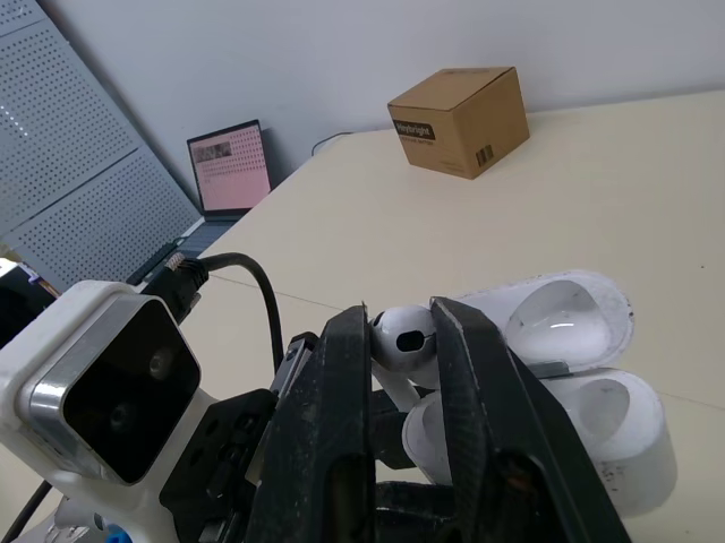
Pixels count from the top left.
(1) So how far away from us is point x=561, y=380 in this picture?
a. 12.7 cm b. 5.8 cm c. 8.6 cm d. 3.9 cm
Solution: c.
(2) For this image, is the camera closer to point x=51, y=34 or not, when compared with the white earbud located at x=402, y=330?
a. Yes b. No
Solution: b.
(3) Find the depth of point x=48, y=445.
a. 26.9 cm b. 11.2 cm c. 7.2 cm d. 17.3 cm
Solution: b.
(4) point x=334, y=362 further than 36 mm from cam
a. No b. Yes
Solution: b.
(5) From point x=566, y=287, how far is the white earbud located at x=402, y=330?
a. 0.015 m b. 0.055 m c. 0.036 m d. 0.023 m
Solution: c.
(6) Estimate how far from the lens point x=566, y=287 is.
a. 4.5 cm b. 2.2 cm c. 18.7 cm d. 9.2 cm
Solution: d.
